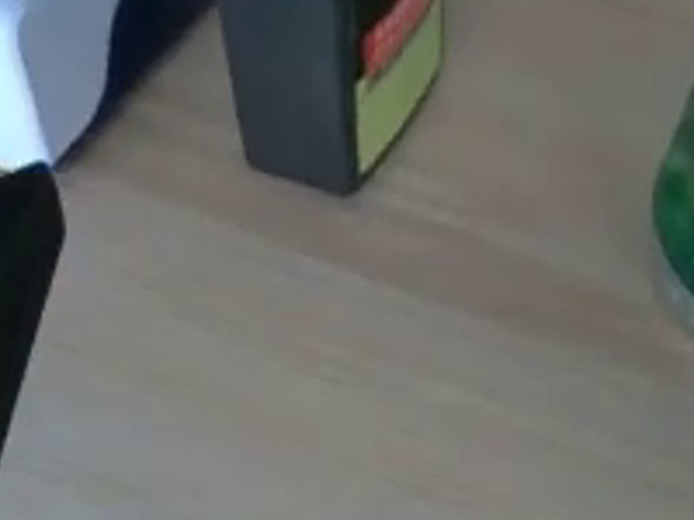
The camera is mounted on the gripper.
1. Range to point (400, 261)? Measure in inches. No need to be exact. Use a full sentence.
The camera sees point (400, 261) at a depth of 12 inches.
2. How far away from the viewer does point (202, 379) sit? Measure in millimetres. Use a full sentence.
The depth of point (202, 379) is 287 millimetres.
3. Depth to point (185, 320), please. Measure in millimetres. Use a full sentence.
From the lens, point (185, 320) is about 298 millimetres away.
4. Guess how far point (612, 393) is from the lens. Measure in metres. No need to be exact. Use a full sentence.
The estimated depth of point (612, 393) from the camera is 0.28 metres.
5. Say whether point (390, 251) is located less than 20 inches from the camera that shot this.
yes
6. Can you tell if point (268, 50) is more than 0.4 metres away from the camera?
no
